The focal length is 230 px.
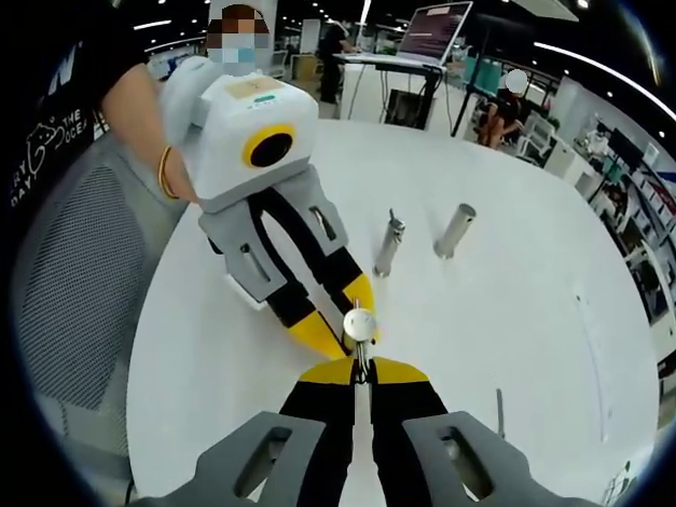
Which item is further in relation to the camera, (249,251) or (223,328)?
(223,328)

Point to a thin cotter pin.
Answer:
(363, 364)

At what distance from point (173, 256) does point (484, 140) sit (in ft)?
7.976

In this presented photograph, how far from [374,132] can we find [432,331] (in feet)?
1.383

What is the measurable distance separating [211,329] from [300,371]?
8.5 cm

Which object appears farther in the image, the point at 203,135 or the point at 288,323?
the point at 288,323

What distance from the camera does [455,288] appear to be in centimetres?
20.9

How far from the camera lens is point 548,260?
24.5cm

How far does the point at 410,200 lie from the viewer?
0.960 ft

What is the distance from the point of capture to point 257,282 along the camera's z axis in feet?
0.399

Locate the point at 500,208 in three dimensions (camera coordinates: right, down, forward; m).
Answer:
(0.274, -0.078, 0.310)

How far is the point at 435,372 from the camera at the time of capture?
157mm

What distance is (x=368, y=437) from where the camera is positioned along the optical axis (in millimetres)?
125

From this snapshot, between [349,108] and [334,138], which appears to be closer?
[334,138]

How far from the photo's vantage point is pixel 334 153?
0.359m

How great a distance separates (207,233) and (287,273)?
0.053m

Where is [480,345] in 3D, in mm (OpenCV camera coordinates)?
(131, 86, 170)

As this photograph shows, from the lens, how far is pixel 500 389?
0.461 feet
